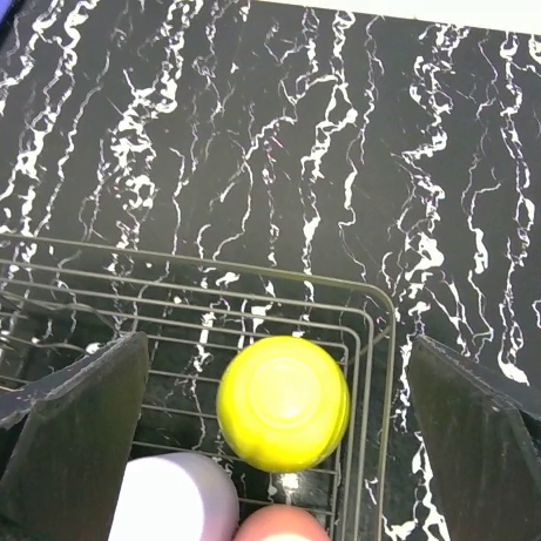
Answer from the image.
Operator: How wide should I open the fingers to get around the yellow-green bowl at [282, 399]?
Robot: Close to 10.1 centimeters.
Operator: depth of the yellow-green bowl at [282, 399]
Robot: Looks like 33.0 centimeters.
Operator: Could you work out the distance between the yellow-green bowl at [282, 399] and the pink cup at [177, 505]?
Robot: Just about 11.3 centimeters.
